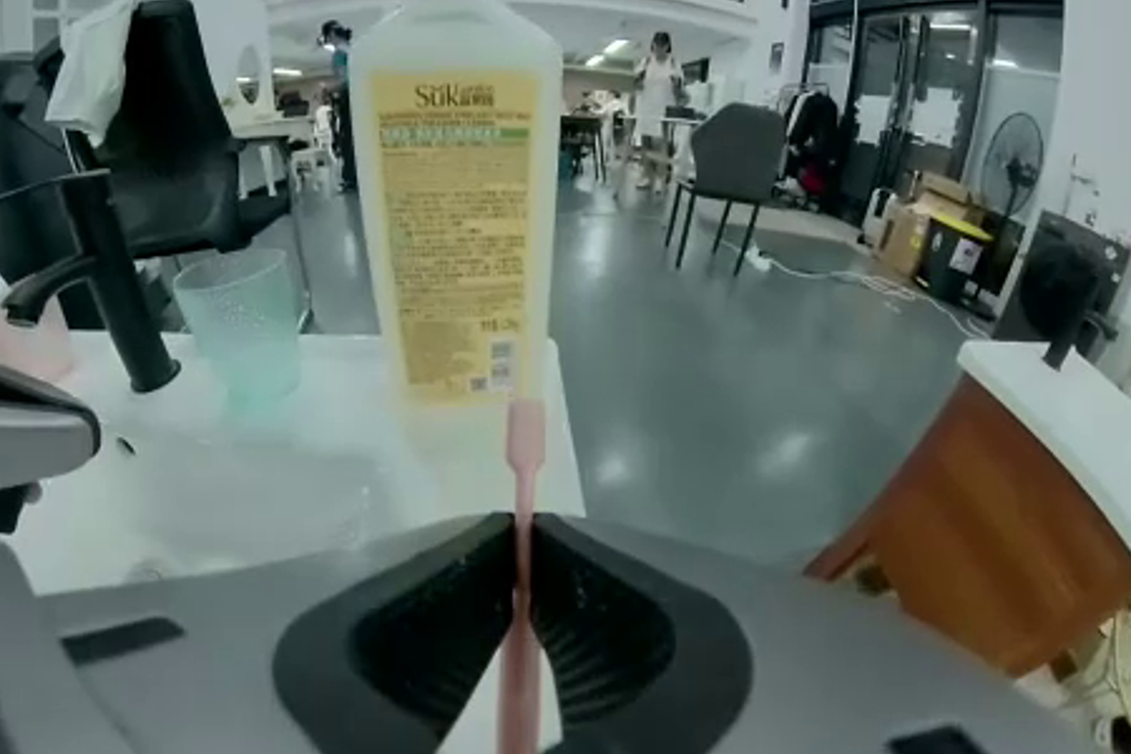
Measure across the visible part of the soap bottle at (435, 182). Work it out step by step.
Real size ≈ 8.9 cm
Edge pixels: (359, 179), (553, 189)
Size in the image = √((553 − 359)² + (189 − 179)²) = 194 px
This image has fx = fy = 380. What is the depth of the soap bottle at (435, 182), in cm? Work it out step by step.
Depth = focal length × real size ÷ size in the image = 380 × 8.9 ÷ 194 = 17.4 cm
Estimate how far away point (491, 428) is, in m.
0.236
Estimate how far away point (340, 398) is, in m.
0.253
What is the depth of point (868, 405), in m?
1.078
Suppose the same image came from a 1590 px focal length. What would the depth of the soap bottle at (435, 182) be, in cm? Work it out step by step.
Depth = focal length × real size ÷ size in the image = 1590 × 8.9 ÷ 194 = 72.9 cm
